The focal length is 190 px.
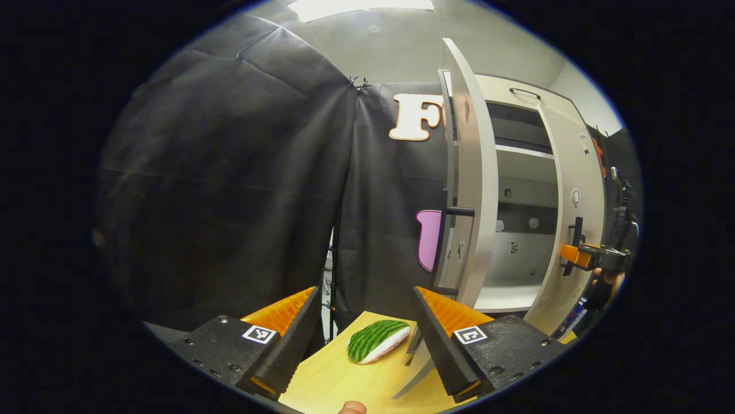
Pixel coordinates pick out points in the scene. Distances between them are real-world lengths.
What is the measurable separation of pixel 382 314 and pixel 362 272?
0.878ft

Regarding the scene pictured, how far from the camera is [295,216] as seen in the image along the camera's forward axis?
0.514 meters

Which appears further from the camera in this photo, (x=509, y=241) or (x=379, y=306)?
(x=379, y=306)

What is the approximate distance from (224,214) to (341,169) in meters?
0.478

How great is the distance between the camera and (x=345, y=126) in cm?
69.8

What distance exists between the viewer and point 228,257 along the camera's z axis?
327 millimetres

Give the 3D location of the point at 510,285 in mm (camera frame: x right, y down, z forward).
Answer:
(497, 297, 437)

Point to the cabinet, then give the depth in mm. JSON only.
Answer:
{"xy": [519, 190], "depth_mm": 496}

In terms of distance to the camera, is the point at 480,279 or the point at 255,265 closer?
the point at 480,279

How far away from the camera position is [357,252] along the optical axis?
74.0 cm

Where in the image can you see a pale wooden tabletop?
[344, 382]

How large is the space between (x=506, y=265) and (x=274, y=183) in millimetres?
810

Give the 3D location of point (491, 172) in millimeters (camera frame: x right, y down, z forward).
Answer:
(104, -35, 126)

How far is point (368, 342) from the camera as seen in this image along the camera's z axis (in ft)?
1.415

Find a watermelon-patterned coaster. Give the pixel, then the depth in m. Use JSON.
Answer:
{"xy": [378, 340], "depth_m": 0.437}

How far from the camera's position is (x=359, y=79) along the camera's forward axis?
776mm

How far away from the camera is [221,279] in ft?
0.999

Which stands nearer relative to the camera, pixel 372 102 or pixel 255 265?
pixel 255 265

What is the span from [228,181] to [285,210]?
0.635 feet

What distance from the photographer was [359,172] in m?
0.737
